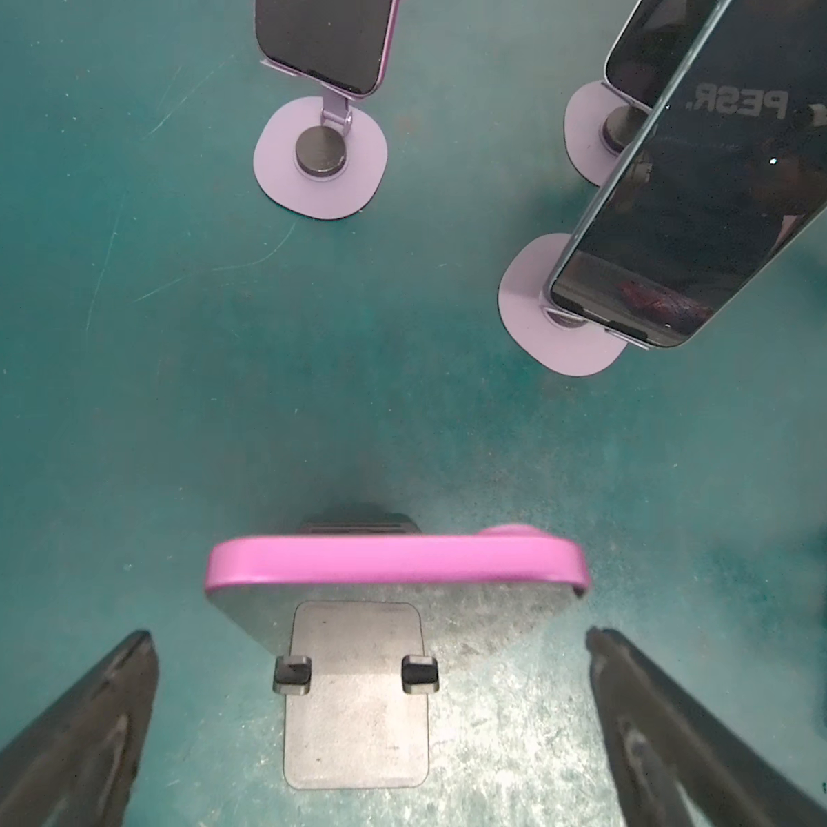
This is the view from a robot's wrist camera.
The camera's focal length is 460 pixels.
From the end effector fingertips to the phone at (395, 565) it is 3.2 cm.
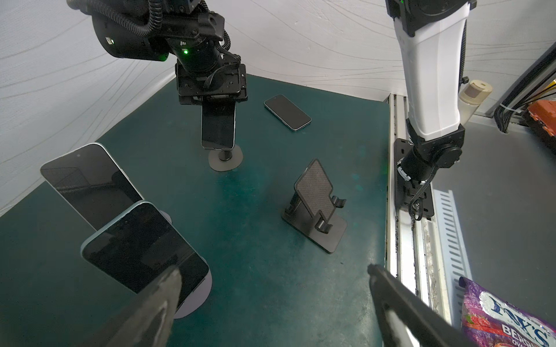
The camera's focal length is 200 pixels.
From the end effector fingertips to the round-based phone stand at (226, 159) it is 39.5 cm.
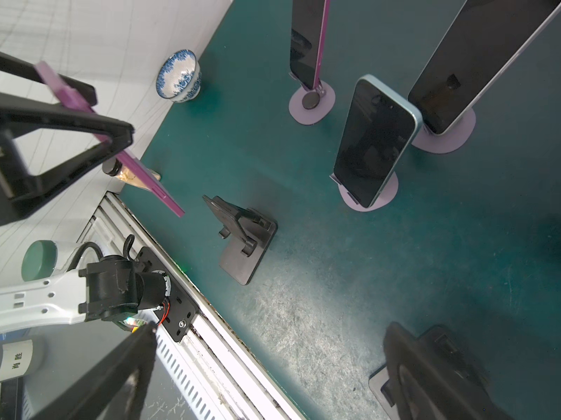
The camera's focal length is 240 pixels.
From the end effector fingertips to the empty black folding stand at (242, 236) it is 26.2 cm.
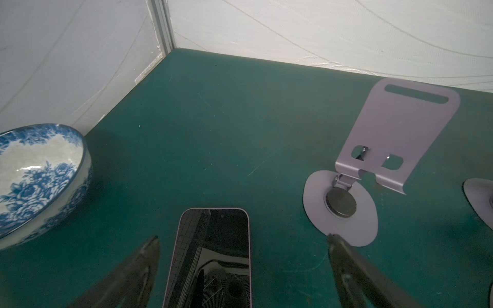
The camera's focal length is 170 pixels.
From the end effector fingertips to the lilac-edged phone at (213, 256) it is 8.2 cm.
